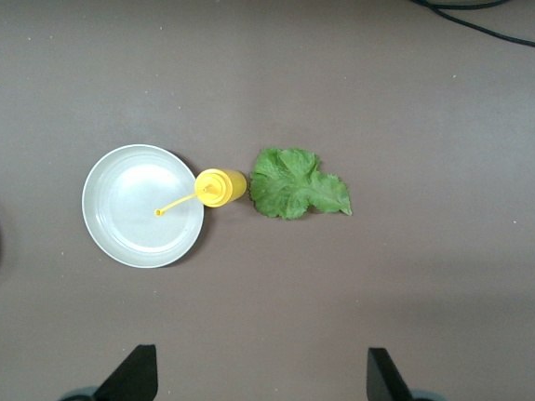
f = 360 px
- What's the real length of the leaf, longest dimension? Measure in meters. Tell me briefly.
- I'd say 0.146 meters.
- Check whether the width of the leaf is under 0.06 meters.
- No
- Please determine how far apart the leaf seen at column 289, row 185 and the cream-white plate seen at column 136, row 179 are. Measure in meters. Tell me briefly.
- That's roughly 0.251 meters.
- So how far away from us is the cream-white plate in this picture? Measure in meters. Tell me briefly.
- Around 0.585 meters.
